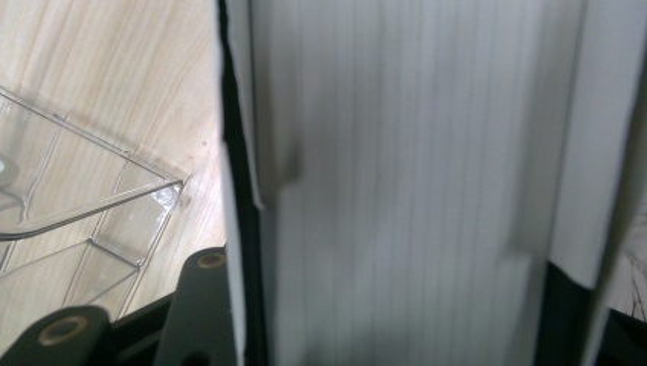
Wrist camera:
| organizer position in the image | x=92, y=206 |
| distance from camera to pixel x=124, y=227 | 25.6cm |
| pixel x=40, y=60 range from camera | 23.8cm |
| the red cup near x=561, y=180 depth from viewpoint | red cup not found |
